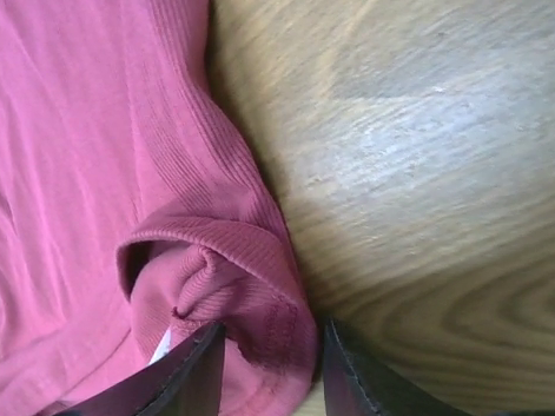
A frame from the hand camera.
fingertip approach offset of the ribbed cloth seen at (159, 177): 5.0 cm.
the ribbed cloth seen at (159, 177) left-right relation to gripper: Left.
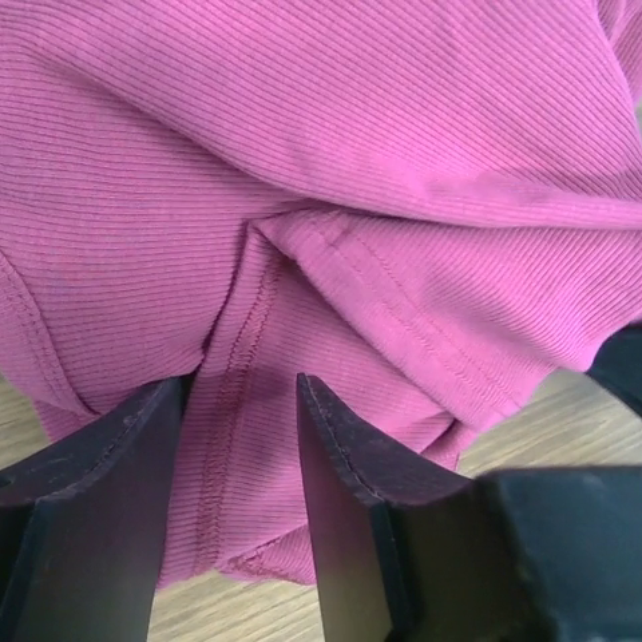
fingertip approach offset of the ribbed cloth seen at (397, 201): 2.6 cm.
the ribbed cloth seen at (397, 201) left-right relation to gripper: Right.
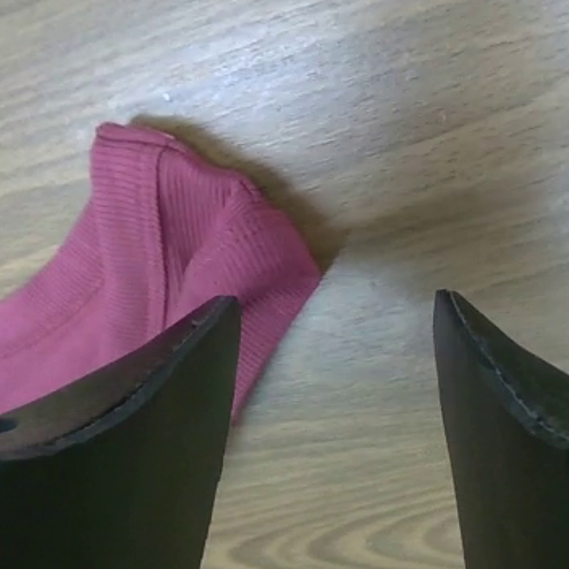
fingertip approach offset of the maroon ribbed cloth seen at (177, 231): 3.4 cm.
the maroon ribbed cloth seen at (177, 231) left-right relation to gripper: Left.
